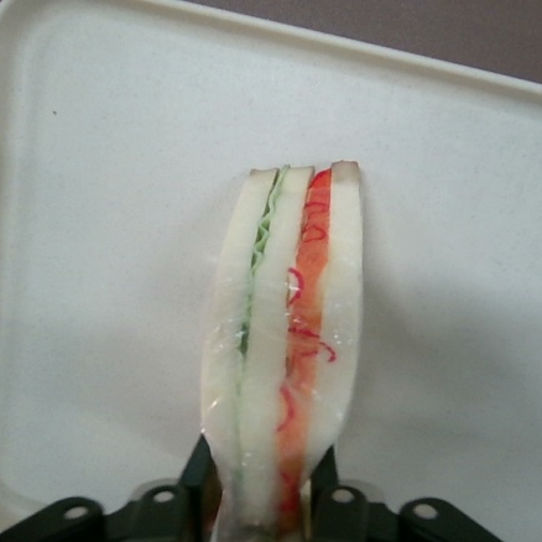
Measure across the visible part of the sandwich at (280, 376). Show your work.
Physical span ≈ 4.6 cm
Endpoints: (202, 368), (354, 385)
Span in pixels = √((354 - 202)² + (385 - 368)²) = 153 px
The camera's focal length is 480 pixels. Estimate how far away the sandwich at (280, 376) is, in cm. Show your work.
Depth = focal length × physical span / span in pixels = 480 × 4.6 / 153 = 14.4 cm
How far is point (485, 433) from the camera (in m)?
0.219
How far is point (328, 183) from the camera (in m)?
0.183
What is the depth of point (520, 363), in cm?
21.0
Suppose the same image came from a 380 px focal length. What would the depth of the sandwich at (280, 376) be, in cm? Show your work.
Depth = focal length × physical span / span in pixels = 380 × 4.6 / 153 = 11.4 cm
